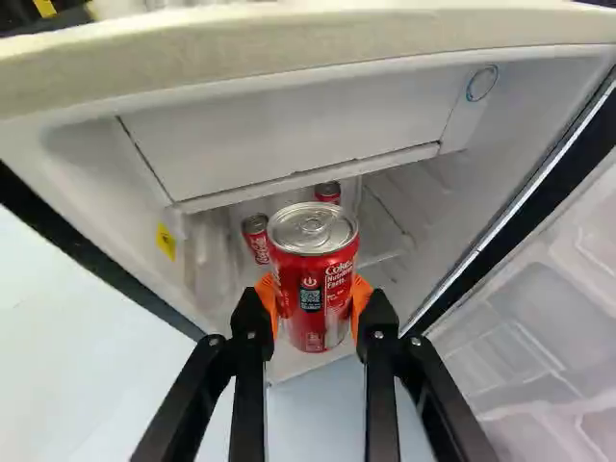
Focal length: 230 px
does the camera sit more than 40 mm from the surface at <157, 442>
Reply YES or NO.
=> YES
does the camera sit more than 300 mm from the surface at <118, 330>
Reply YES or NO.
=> YES
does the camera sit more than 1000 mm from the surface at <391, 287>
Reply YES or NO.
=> NO
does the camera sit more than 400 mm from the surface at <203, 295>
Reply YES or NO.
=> NO
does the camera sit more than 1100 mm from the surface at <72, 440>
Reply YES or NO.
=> NO
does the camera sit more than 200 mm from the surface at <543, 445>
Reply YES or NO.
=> YES
